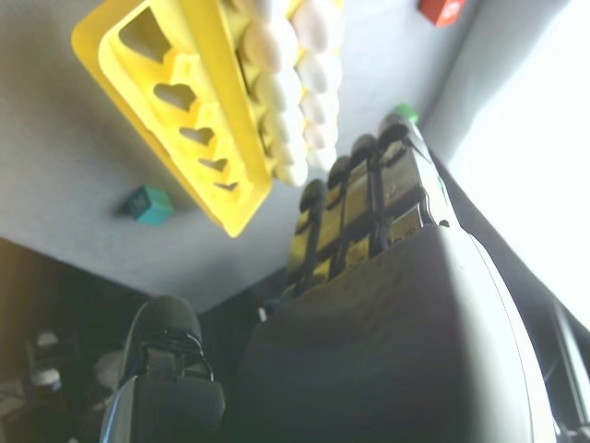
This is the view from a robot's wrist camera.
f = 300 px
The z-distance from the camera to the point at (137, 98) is 7.3 inches.
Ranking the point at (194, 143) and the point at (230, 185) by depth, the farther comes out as the point at (230, 185).
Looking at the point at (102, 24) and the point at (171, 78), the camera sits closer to the point at (102, 24).
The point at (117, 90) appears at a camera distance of 6.6 inches.
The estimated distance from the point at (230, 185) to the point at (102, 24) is 7.1 inches.
